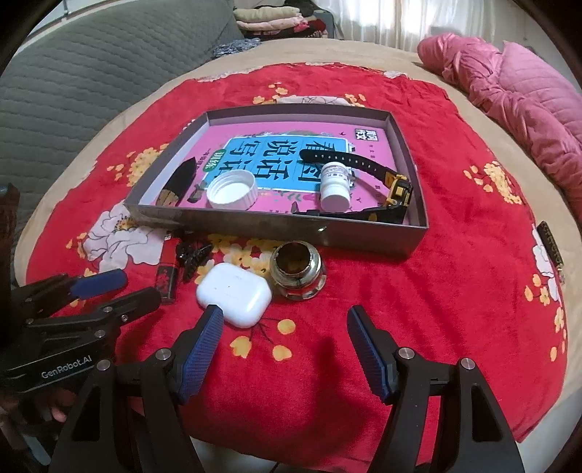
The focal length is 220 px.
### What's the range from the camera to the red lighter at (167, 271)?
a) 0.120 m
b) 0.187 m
b) 0.187 m

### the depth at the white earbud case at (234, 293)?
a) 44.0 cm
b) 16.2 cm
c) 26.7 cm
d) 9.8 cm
b) 16.2 cm

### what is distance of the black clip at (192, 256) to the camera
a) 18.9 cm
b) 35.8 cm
a) 18.9 cm

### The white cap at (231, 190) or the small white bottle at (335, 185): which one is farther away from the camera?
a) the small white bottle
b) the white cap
b) the white cap

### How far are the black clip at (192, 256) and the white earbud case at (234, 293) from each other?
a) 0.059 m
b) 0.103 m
a) 0.059 m

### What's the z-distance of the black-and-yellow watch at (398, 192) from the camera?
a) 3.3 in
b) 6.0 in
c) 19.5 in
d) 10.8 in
b) 6.0 in

